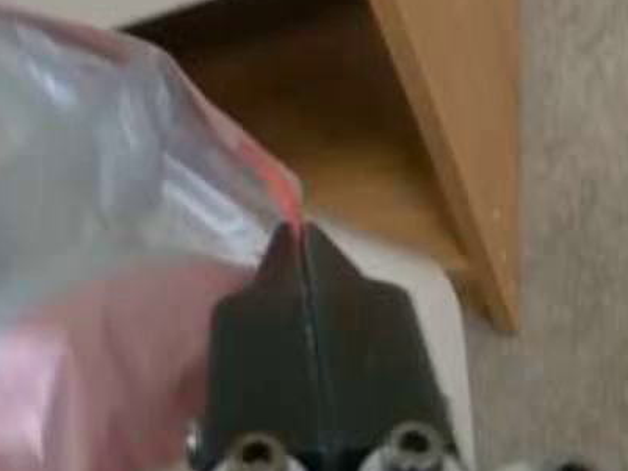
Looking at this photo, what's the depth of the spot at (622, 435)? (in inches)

Looks like 19.6 in.

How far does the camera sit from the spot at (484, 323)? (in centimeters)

About 56.6 cm.

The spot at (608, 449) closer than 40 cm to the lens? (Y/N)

N

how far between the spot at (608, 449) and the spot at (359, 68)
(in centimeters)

Roughly 27.8 cm.

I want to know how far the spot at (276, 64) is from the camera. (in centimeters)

65.9 cm.

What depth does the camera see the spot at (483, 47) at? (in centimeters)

Close to 52.2 cm.

